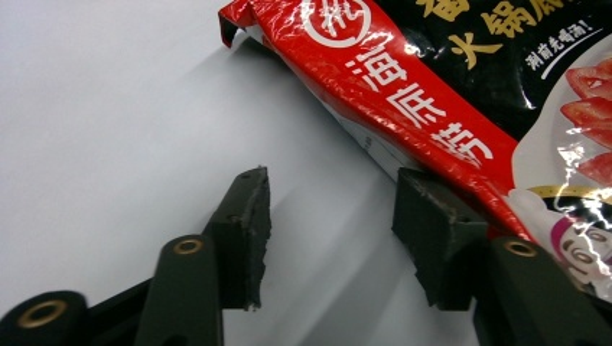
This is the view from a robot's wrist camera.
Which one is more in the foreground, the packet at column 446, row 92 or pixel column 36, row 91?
The packet at column 446, row 92.
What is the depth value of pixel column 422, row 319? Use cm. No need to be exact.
~10 cm.
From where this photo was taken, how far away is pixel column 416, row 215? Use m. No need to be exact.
~0.08 m.
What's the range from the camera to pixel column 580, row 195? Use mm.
~77 mm.
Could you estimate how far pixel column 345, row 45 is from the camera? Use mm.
~98 mm.
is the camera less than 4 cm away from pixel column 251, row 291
No.
